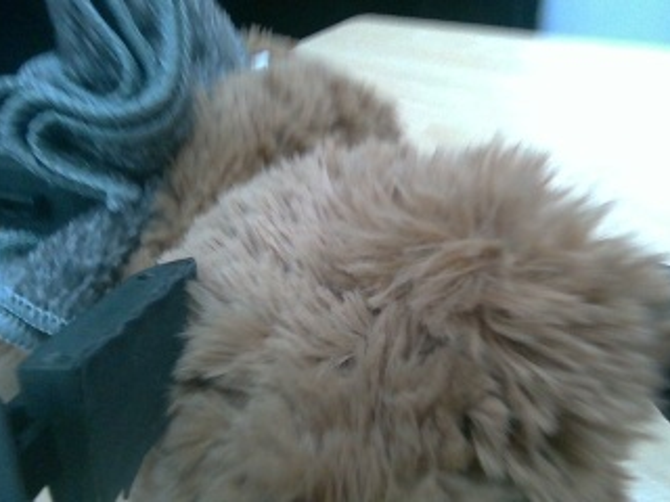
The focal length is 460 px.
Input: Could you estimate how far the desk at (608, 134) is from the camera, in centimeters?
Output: Its depth is about 29.7 cm.
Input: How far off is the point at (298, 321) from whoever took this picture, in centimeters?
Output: About 7.2 cm.
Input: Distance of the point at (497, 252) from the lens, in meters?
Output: Around 0.065 m.
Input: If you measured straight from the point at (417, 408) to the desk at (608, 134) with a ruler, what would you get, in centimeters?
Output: Around 31.0 cm, point to point.
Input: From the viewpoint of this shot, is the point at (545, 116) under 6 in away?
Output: no
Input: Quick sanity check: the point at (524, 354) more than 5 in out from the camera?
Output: no
